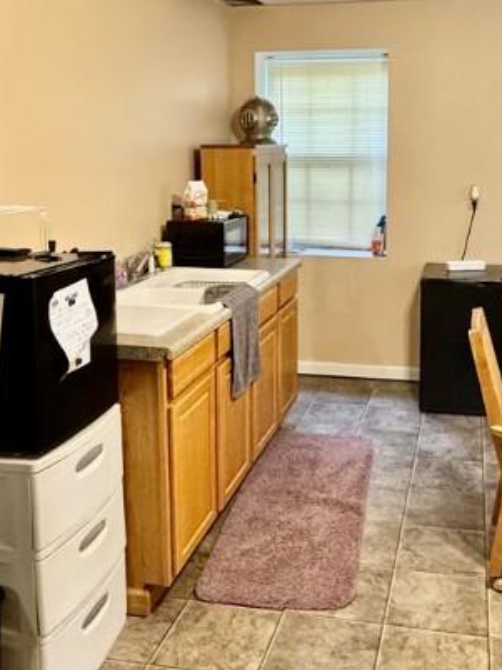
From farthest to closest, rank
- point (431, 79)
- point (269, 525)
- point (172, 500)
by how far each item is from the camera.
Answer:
1. point (431, 79)
2. point (269, 525)
3. point (172, 500)

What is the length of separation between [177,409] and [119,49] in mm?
1801

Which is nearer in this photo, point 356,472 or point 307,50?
point 356,472

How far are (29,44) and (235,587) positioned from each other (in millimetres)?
2128

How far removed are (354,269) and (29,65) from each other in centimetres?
279

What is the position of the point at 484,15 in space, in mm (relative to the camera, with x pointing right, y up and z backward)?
(1441, 1973, -4522)

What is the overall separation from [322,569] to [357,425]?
1.53m

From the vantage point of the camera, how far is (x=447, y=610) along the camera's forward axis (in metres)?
2.72

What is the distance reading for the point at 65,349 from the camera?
218 cm

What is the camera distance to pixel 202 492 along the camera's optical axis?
3.01 meters

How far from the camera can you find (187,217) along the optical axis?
13.4 ft

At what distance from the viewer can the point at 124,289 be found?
11.6ft

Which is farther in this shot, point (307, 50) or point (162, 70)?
point (307, 50)

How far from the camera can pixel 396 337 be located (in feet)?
16.8

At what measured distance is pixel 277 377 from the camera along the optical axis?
163 inches

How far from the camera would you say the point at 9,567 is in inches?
86.1

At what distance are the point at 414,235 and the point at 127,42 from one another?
2.27m

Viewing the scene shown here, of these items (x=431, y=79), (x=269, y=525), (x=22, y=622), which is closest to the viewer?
(x=22, y=622)

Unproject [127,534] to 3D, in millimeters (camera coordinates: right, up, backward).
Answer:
(-414, -670, -2727)

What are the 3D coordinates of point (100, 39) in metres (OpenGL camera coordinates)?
(-0.66, 1.30, -3.32)

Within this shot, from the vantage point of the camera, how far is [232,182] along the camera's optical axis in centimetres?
447

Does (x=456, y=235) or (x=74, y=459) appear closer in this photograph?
(x=74, y=459)

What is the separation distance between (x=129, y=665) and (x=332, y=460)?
167 centimetres
